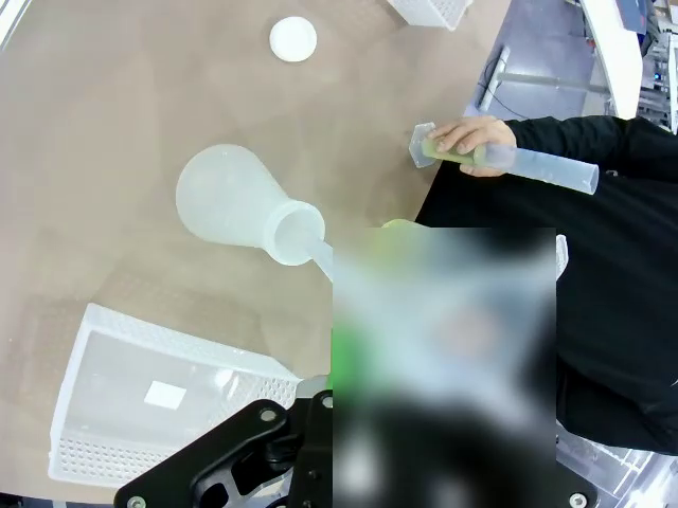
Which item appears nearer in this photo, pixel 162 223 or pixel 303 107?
pixel 162 223

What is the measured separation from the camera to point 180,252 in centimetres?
38.8

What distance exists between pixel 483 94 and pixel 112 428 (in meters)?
2.110

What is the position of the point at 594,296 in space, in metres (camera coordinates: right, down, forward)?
(0.355, 0.048, 0.450)

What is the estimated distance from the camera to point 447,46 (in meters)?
0.514

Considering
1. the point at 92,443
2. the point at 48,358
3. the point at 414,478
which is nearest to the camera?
the point at 414,478

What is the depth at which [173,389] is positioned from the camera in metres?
0.433

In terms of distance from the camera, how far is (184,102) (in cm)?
33.6

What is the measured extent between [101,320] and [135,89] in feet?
0.727

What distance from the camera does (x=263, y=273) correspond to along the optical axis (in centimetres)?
46.1

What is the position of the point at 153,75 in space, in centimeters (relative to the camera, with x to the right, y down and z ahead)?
(-18.1, -18.0, 30.6)

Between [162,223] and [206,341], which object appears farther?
[206,341]

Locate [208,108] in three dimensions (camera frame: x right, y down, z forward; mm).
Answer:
(-136, -157, 352)

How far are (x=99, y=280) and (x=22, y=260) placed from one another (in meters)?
0.087

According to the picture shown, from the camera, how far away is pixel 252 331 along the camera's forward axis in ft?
1.579

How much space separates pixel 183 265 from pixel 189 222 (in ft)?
0.169

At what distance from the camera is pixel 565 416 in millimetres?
506

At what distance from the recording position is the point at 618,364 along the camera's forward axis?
0.421 metres

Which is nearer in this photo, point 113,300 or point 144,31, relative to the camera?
point 144,31

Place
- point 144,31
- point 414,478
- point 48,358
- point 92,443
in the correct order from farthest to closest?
point 92,443 → point 48,358 → point 144,31 → point 414,478

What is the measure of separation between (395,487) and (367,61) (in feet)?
1.572

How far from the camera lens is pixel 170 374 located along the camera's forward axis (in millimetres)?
424

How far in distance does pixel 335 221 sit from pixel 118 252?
0.274 m
